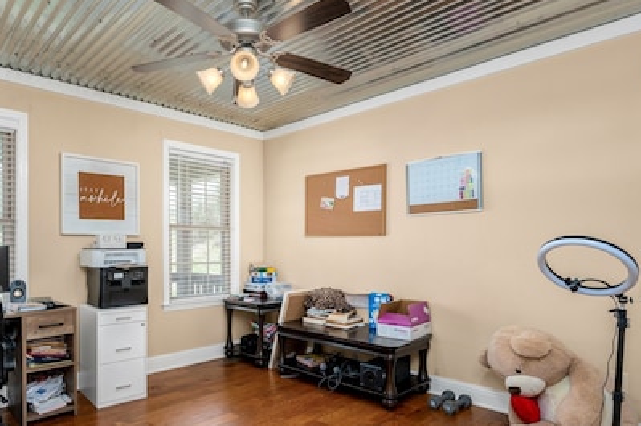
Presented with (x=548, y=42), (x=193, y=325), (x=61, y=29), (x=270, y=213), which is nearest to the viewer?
(x=61, y=29)

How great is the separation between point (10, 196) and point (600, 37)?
4.35 meters

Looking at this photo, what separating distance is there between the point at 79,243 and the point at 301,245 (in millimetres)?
2249

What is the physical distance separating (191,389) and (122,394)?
58 centimetres

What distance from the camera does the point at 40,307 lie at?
2808 mm

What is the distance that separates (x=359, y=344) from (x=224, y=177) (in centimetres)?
252

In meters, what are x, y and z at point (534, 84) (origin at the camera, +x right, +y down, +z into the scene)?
(1.47, -0.88, 3.32)

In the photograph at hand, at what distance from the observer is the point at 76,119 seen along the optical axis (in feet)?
11.8

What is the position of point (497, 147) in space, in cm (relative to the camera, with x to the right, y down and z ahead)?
(129, -47, 345)

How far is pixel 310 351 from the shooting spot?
427 cm

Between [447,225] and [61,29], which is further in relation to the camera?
[447,225]

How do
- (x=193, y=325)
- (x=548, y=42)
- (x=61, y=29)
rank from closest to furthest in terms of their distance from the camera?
(x=61, y=29) < (x=548, y=42) < (x=193, y=325)

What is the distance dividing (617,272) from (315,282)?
8.38 ft

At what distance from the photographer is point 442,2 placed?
2740 millimetres

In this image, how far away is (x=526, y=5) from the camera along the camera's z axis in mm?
2819

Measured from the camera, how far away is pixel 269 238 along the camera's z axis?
16.7ft

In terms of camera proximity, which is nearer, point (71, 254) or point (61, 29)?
point (61, 29)

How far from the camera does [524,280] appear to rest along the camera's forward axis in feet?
10.6

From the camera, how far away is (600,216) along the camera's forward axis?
2.99 m

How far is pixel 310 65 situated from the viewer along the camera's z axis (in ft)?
8.58

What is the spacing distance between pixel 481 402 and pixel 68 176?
3.85 metres

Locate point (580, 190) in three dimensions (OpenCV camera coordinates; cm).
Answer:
(169, -12, 308)

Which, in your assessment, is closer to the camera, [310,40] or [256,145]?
[310,40]
